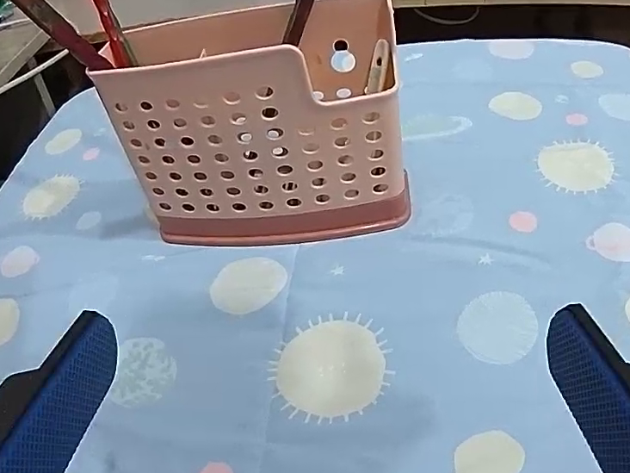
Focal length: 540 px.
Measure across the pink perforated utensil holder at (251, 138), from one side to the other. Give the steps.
True size ≈ 15.9 cm
Edges: (236, 10), (268, 243)
Size in pixels = √((268 - 236)² + (243 - 10)²) = 235 px
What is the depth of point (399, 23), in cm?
63.8
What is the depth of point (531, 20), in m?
0.662
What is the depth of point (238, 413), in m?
0.269
